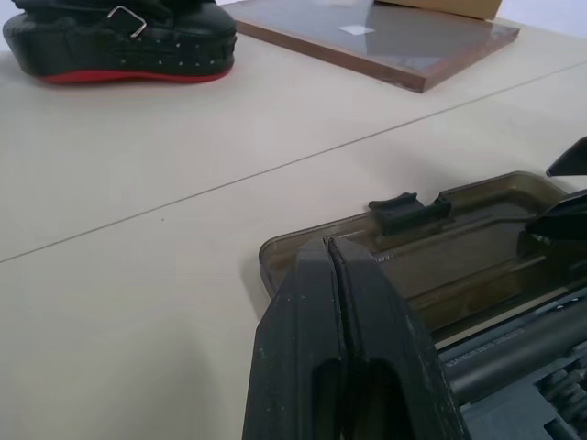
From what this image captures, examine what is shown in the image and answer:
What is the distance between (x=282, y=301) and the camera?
0.070 metres

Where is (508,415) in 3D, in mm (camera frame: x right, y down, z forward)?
(78, 70, 133)

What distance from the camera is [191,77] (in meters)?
0.374

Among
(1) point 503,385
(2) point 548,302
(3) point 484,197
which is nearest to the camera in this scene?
(1) point 503,385

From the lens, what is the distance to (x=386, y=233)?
0.213 meters

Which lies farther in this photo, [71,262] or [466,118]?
[466,118]

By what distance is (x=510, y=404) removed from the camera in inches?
5.34

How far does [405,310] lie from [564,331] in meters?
0.101

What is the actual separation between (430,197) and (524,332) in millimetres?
128

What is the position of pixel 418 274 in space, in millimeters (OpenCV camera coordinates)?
(64, 27, 189)

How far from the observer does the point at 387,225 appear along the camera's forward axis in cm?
21.1

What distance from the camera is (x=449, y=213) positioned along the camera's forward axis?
23.1 cm

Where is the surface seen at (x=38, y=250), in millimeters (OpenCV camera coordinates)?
(-139, 15, 198)

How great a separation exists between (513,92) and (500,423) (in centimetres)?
37.7

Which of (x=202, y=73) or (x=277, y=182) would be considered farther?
(x=202, y=73)

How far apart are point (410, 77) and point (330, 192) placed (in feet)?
0.695

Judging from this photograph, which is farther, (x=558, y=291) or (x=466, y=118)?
(x=466, y=118)

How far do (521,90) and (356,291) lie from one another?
17.21 inches

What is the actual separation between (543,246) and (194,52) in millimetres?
336

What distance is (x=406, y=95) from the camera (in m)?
0.374

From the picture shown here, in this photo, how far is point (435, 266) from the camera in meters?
0.195

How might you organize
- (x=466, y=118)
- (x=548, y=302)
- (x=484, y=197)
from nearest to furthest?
(x=548, y=302) → (x=484, y=197) → (x=466, y=118)

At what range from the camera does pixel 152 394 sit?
0.140 metres
